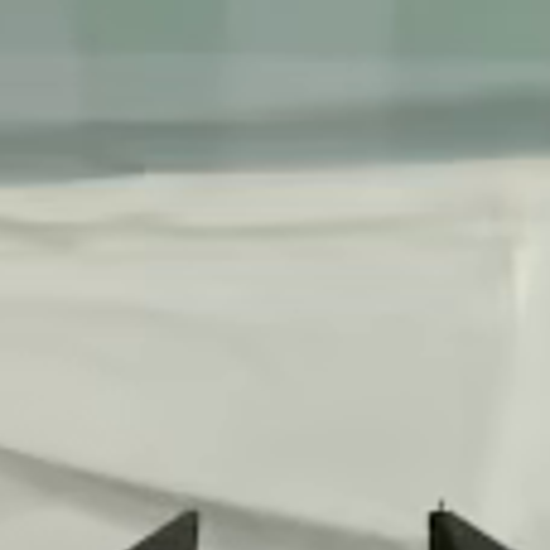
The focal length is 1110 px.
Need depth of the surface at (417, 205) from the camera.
about 10.2 inches
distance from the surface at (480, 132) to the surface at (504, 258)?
about 1.2 inches
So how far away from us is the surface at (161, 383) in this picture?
about 11.7 inches
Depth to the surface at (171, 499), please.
about 12.0 inches
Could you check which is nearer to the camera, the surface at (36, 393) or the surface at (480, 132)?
the surface at (480, 132)
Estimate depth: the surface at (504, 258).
about 10.1 inches
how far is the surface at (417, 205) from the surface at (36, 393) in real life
about 4.9 inches
